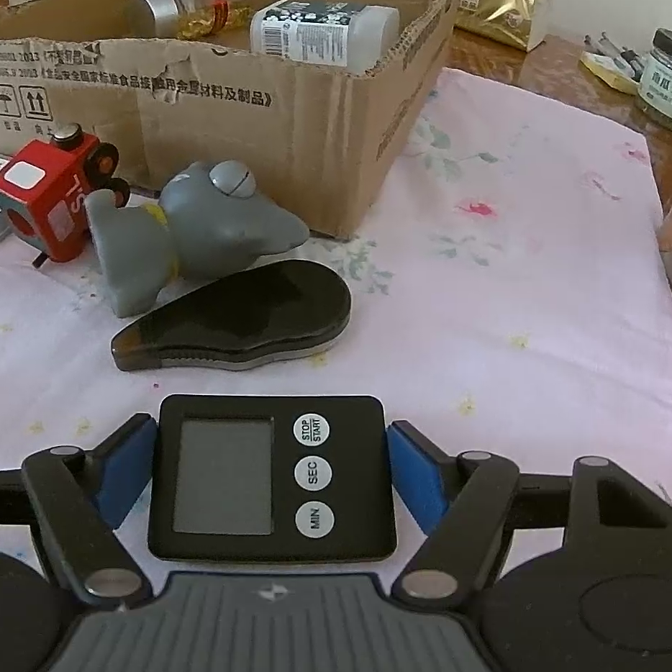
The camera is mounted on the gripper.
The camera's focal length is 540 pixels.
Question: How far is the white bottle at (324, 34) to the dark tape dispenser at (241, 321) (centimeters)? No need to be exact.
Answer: 19 cm

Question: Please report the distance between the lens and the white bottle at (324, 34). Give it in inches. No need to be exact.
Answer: 11 in

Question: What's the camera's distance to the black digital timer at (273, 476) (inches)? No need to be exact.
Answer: 5 in

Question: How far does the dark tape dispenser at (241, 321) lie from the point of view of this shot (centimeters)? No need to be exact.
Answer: 18 cm

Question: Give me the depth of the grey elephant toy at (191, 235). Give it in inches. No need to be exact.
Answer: 7 in

